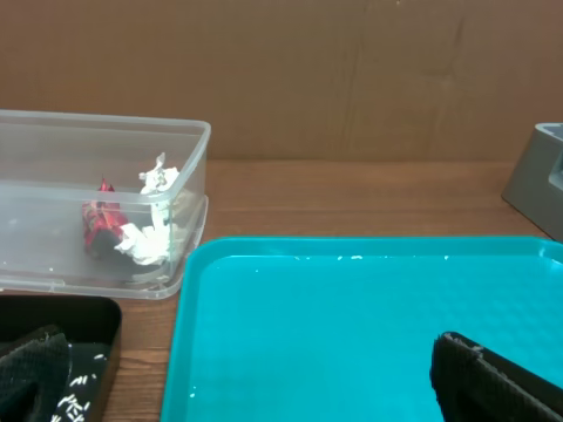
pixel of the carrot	No carrot in this image
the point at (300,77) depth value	563 millimeters
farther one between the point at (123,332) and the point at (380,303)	The point at (380,303)
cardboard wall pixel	(344,70)
